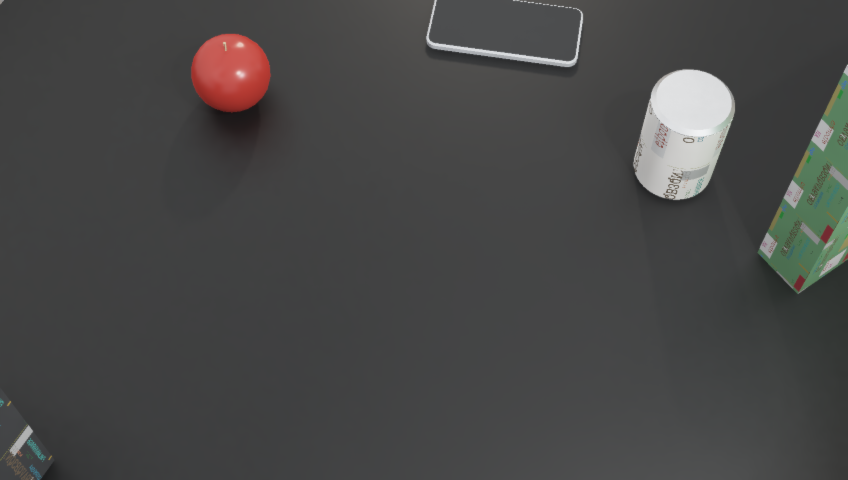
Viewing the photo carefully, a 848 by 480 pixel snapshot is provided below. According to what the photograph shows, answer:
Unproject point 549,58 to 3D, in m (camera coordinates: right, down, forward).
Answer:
(0.126, -0.183, 1.209)

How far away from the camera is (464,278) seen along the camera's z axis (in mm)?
1089

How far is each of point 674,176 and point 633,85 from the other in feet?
0.476

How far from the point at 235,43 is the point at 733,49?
0.503 m

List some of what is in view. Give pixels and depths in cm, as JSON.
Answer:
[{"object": "phone", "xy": [507, 30], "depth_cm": 122.8}]

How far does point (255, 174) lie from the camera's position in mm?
1147

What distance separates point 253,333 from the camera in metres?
1.061

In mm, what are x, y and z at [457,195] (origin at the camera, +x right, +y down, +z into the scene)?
(32, -42, 1135)

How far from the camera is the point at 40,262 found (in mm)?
1098

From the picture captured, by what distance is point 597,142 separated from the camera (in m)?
1.166

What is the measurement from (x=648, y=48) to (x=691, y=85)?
17.3 cm

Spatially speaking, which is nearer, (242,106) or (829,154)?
(829,154)

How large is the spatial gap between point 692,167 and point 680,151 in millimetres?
28

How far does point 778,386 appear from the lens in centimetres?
103.5

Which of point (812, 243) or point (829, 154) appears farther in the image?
point (812, 243)

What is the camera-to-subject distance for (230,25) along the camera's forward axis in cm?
124.1

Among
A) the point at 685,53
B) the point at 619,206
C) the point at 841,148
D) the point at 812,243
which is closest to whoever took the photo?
the point at 841,148

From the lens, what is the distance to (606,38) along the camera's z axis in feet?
4.045
